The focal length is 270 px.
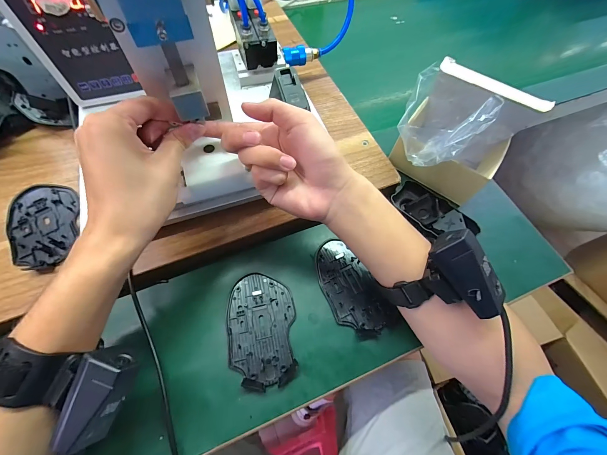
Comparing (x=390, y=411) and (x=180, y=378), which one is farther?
(x=390, y=411)

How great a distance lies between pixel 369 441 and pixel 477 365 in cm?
26.4

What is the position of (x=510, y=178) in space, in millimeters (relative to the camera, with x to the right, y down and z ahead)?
(784, -187, 1035)

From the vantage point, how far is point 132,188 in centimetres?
20.4

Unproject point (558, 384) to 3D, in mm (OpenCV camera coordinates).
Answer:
(222, 137, 238)

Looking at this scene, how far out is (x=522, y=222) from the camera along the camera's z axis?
0.366m

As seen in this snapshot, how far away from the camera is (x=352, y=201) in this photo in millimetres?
245

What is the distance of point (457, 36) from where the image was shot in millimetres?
686

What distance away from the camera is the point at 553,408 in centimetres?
21.9

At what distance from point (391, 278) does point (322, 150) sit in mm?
135

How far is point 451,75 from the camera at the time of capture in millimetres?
294

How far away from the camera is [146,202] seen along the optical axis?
208 mm

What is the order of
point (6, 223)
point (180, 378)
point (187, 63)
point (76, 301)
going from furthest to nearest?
point (6, 223) → point (180, 378) → point (187, 63) → point (76, 301)

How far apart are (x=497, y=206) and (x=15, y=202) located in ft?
1.992

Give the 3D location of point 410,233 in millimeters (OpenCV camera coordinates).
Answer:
(100, 5, 255)

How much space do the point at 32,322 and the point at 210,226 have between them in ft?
0.555

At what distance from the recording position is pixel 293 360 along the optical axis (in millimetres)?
285

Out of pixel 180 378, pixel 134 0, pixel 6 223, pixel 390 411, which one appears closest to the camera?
pixel 134 0

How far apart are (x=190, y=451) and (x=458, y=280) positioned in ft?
0.938

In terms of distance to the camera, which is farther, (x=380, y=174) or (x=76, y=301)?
(x=380, y=174)

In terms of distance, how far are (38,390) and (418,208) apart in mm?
400

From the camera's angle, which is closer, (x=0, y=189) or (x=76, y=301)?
(x=76, y=301)

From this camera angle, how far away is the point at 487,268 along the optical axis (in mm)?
215
